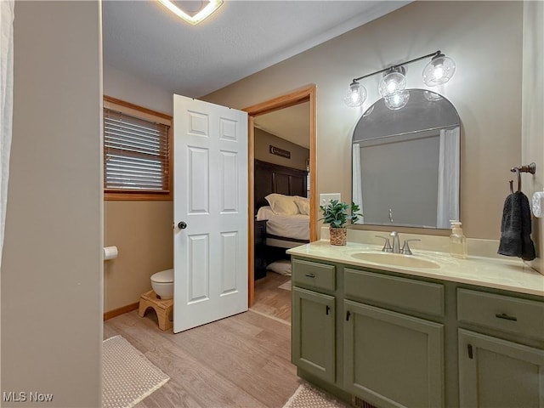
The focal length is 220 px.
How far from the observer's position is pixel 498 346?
868mm

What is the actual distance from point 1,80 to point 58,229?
0.33 m

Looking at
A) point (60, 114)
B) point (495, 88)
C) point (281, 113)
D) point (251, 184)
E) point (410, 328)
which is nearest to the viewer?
point (60, 114)

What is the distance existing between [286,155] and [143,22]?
11.7ft

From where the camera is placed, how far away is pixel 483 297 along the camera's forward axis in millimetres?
900

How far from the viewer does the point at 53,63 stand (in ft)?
1.79

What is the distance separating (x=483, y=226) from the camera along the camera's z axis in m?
1.28

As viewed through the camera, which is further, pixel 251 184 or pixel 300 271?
pixel 251 184

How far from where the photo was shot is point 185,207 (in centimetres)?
201

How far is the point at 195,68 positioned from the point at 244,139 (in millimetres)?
852

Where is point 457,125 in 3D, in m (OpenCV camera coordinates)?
(1.13, -0.48, 1.35)

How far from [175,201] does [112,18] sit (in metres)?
1.40

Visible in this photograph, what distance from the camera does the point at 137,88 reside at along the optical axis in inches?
94.8

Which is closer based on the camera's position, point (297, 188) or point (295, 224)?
point (295, 224)

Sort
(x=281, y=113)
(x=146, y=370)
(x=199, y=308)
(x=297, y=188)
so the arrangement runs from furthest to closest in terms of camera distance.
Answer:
1. (x=297, y=188)
2. (x=281, y=113)
3. (x=199, y=308)
4. (x=146, y=370)

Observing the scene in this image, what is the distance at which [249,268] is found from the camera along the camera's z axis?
2.48 m

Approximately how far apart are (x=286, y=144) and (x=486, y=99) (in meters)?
3.89

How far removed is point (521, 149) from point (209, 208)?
7.15 feet

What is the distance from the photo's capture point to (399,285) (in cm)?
107

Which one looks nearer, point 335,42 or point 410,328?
point 410,328

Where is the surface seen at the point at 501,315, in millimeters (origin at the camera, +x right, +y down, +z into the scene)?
(884, 430, 859)

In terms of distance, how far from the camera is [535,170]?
1.01 metres

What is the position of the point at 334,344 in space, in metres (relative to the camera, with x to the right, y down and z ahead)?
(0.35, 0.79, 1.26)
